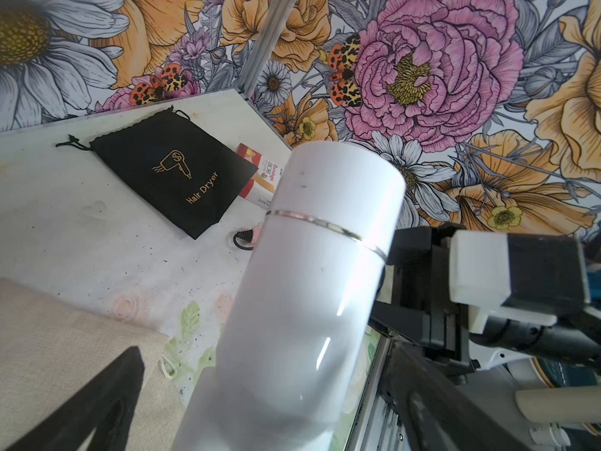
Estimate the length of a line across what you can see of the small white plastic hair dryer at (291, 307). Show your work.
Physical size ≈ 5.4 cm
Edge pixels: (239, 287), (362, 335)
Size in pixels = √((362 - 239)² + (335 - 287)²) = 132 px
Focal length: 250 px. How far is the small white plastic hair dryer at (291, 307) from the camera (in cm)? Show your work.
Distance from the camera = focal length · physical size / size in pixels = 250 · 5.4 / 132 = 10.2 cm
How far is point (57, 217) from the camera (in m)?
0.372
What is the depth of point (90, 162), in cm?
43.9
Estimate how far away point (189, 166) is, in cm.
52.1
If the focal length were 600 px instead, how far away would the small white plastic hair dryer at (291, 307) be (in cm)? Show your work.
Distance from the camera = focal length · physical size / size in pixels = 600 · 5.4 / 132 = 24.5 cm
